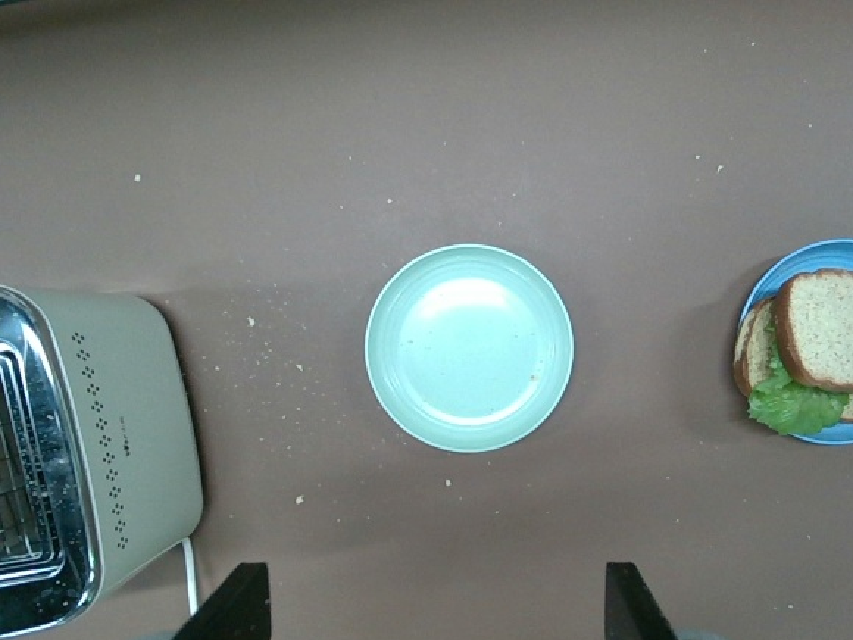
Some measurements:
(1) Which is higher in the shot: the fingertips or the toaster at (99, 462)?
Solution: In the shot, the toaster at (99, 462) appears higher than the fingertips.
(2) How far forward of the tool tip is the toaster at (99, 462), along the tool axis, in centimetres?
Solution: The toaster at (99, 462): 24.6 cm.
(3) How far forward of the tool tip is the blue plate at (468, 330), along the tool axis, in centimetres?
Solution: The blue plate at (468, 330): 40.1 cm.
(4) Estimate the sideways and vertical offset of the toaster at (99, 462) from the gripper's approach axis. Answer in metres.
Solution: Shift 0.265 m left and 0.035 m down.
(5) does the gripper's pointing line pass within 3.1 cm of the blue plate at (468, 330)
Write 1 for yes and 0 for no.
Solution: 0
